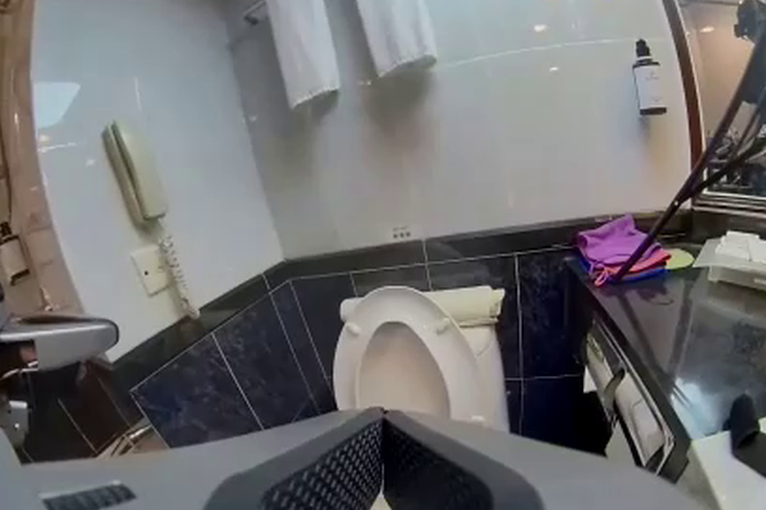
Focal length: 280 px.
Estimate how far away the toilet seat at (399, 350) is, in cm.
64.2
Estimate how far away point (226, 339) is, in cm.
65.5
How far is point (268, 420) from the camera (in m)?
0.736
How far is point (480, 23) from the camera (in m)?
0.508
